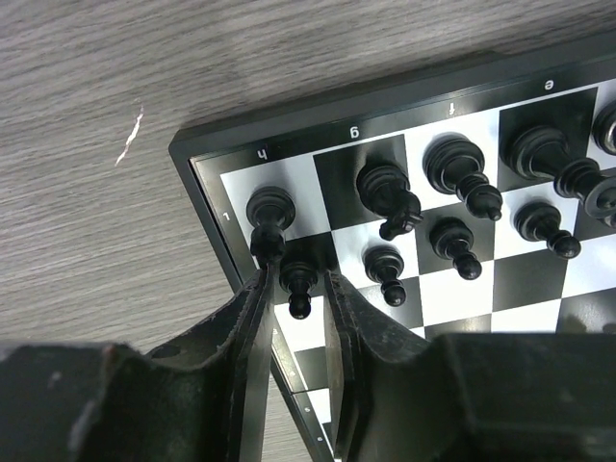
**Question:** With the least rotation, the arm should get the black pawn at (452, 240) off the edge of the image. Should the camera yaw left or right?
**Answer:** Left

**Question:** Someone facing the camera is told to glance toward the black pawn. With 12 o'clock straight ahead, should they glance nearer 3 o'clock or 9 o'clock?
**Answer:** 9 o'clock

